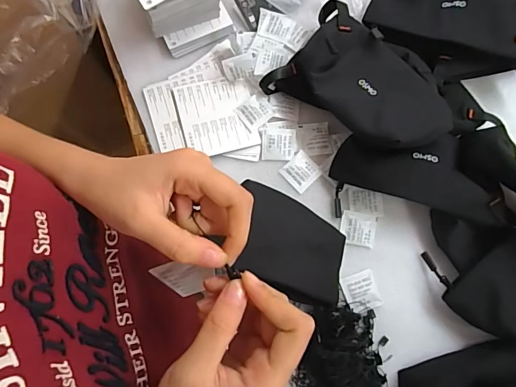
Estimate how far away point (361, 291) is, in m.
0.449
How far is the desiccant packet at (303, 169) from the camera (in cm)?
48.0
